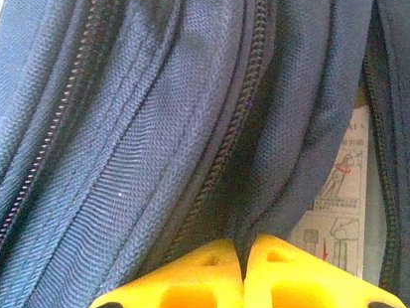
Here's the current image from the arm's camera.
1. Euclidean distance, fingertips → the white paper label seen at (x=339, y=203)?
roughly 0.056 m
